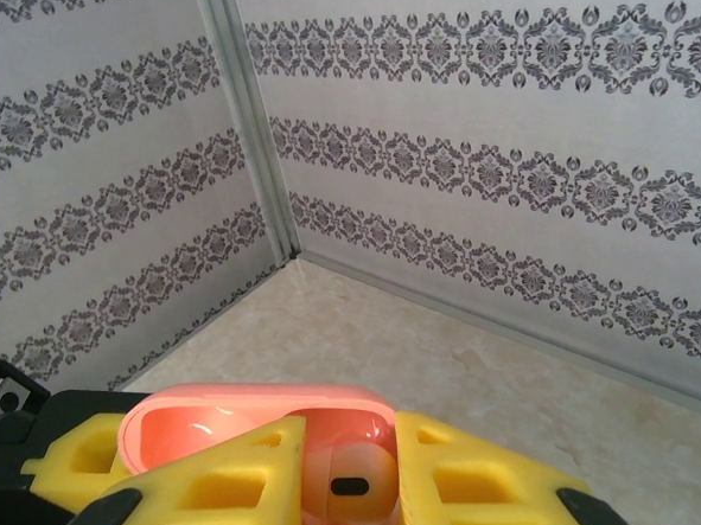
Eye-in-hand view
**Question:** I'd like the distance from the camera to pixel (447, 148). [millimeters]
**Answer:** approximately 555 mm

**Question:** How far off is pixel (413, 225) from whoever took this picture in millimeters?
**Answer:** approximately 660 mm

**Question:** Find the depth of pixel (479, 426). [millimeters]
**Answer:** approximately 504 mm

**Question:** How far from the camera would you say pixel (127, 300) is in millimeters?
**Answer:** approximately 682 mm

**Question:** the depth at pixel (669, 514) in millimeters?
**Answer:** approximately 405 mm

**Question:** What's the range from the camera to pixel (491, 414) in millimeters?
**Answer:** approximately 513 mm

